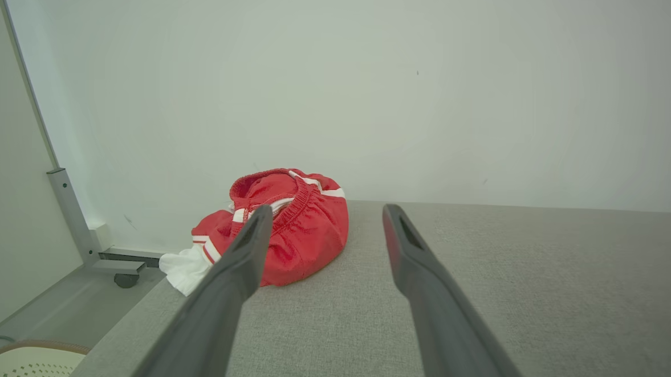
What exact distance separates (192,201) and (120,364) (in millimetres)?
596

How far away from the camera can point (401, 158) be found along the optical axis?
2.179 ft

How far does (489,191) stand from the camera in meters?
0.66

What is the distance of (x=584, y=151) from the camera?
23.93 inches

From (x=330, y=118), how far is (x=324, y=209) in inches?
14.26

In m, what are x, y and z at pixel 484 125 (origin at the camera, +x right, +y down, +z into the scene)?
(0.324, -0.139, 0.618)

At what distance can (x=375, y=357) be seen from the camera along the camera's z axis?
0.759 ft

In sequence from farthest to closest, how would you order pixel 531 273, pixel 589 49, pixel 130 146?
pixel 130 146
pixel 589 49
pixel 531 273

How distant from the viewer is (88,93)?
712 millimetres

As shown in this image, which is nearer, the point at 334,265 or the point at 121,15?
the point at 334,265

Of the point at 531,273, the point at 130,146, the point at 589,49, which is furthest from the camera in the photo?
the point at 130,146

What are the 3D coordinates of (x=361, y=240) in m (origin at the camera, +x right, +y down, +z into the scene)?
(0.034, 0.071, 0.384)

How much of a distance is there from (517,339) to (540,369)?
2.7 cm

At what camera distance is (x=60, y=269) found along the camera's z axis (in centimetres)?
74.0

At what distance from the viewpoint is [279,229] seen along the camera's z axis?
0.32 meters

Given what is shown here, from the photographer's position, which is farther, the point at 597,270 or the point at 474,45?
the point at 474,45

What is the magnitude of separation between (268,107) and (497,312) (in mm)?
597

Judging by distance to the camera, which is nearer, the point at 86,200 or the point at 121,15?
the point at 121,15

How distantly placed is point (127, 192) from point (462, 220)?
0.90 metres

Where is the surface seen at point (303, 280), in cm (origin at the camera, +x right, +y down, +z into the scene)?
(-3.7, 10.4, 31.5)

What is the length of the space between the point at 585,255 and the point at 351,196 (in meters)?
0.46

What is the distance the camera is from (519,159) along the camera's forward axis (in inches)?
24.87

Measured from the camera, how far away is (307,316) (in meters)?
0.27
